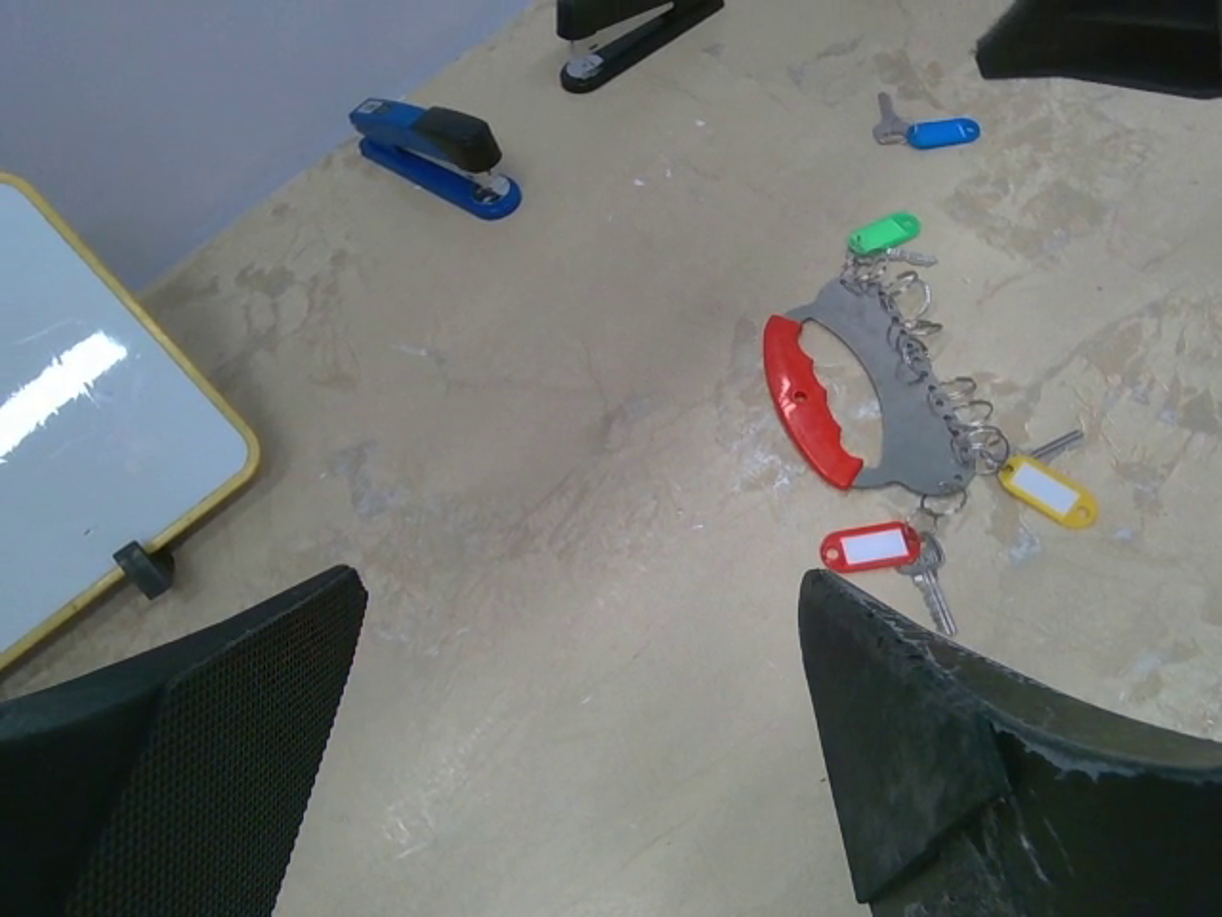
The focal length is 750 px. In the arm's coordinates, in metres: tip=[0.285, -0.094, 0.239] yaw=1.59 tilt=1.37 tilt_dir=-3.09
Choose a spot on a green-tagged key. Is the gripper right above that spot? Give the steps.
Green-tagged key: at (892, 230)
Spot straight below the gripper: (682, 768)
Offset right in the picture ≈ 0.148 m
Offset up in the picture ≈ 0.309 m
Picture right, in the arm's axes = (cos(yaw), sin(yaw)) = (cos(1.59), sin(1.59)) = (-0.019, 1.000)
Picture up, in the arm's axes = (-sin(yaw), cos(yaw)) = (-1.000, -0.019)
Move = offset right × picture right + offset up × picture up = 0.148 × (-0.019, 1.000) + 0.309 × (-1.000, -0.019) = (-0.312, 0.142) m
Target = tip + move = (0.285, -0.094) + (-0.312, 0.142) = (-0.027, 0.048) m
Length of the move = √((-0.312)² + 0.142²) = 0.343 m
Lined up (within 0.02 m)? 0.343 ≥ 0.02, so no
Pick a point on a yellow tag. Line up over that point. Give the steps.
Yellow tag: at (1028, 478)
Spot straight below the gripper: (682, 768)
Offset right in the picture ≈ 0.184 m
Offset up in the picture ≈ 0.131 m
Picture right, in the arm's axes = (cos(yaw), sin(yaw)) = (cos(1.59), sin(1.59)) = (-0.019, 1.000)
Picture up, in the arm's axes = (-sin(yaw), cos(yaw)) = (-1.000, -0.019)
Move = offset right × picture right + offset up × picture up = 0.184 × (-0.019, 1.000) + 0.131 × (-1.000, -0.019) = (-0.134, 0.182) m
Target = tip + move = (0.285, -0.094) + (-0.134, 0.182) = (0.151, 0.088) m
Length of the move = √((-0.134)² + 0.182²) = 0.226 m
Lined up to begin with (within 0.02 m)? 0.226 ≥ 0.02, so no
